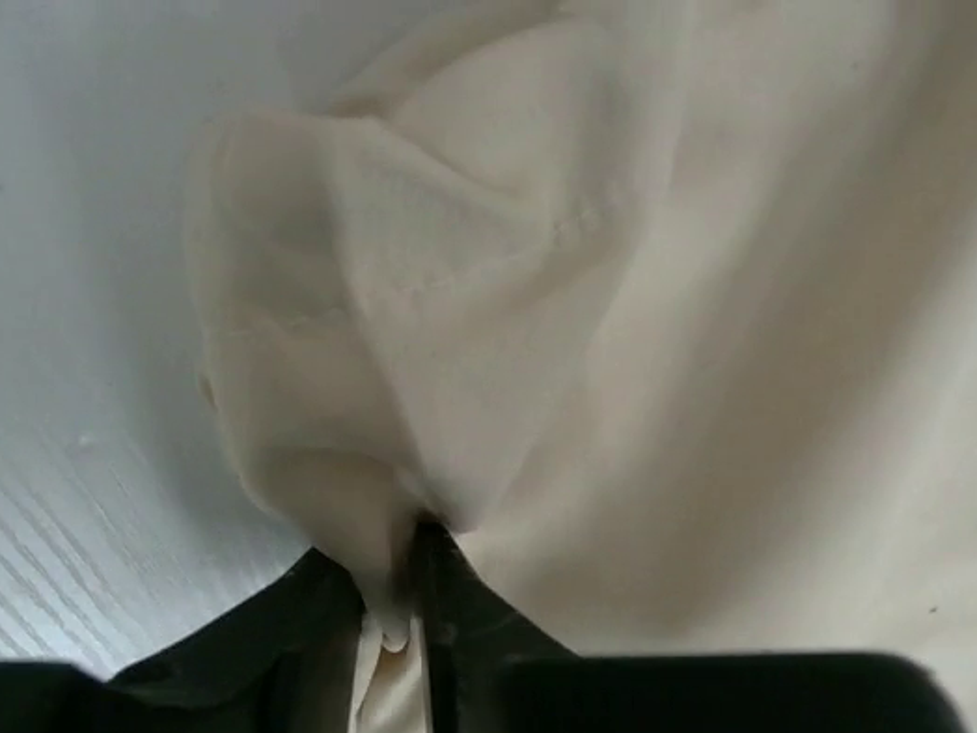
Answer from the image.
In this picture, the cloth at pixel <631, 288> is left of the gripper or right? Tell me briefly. Right for the cloth.
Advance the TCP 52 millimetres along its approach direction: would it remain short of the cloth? No.
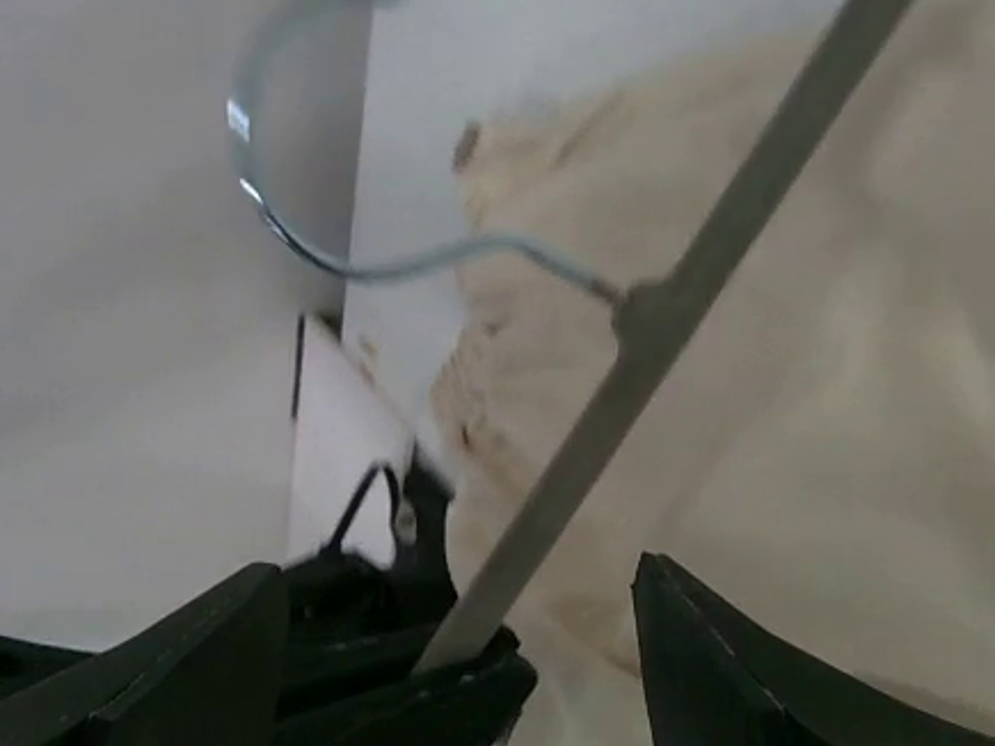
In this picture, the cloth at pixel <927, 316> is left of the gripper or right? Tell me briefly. Right for the cloth at pixel <927, 316>.
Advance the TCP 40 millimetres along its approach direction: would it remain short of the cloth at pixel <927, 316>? Yes.
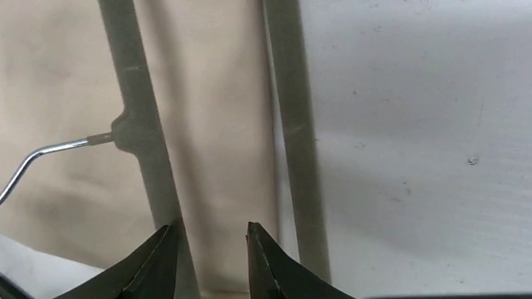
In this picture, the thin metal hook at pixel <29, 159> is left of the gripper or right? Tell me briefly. Left for the thin metal hook at pixel <29, 159>.
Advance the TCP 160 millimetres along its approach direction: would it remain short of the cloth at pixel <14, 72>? No.
